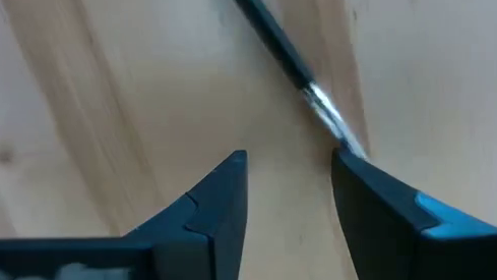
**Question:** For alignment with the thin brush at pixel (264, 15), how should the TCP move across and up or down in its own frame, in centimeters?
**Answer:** Left by 1.0 centimeters / up by 4.7 centimeters.

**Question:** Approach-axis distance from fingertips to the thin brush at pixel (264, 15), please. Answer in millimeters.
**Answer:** 7 millimeters.

